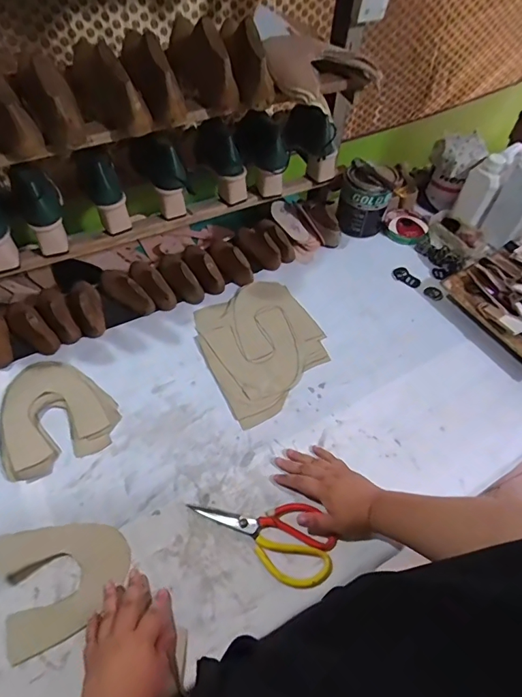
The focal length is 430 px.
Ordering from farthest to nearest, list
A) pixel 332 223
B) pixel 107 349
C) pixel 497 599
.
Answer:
1. pixel 332 223
2. pixel 107 349
3. pixel 497 599

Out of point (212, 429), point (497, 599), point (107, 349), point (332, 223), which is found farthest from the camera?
point (332, 223)

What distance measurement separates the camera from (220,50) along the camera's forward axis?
0.63 metres

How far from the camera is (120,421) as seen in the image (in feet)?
2.33

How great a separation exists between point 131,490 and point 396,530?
1.249ft

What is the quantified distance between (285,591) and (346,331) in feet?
1.51

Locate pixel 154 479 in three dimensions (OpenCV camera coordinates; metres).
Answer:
(-0.163, 0.199, 0.658)

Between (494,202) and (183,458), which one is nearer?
(183,458)

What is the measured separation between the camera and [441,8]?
117.3 centimetres

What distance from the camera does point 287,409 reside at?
0.73 metres

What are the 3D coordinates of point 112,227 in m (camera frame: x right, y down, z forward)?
(-0.272, -0.221, 0.789)

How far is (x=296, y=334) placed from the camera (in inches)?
32.24

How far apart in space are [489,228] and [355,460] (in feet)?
2.22

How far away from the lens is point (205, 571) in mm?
589

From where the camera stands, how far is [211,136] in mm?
848

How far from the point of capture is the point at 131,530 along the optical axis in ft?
2.02

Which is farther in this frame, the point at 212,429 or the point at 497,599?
the point at 212,429

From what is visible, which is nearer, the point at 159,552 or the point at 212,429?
the point at 159,552

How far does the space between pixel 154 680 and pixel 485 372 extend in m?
0.70

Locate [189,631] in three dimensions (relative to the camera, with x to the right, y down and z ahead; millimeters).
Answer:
(-91, 358, 547)

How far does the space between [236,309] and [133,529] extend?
42.5 centimetres

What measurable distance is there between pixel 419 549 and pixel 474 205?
2.526 feet

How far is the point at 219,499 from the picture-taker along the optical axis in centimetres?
64.2
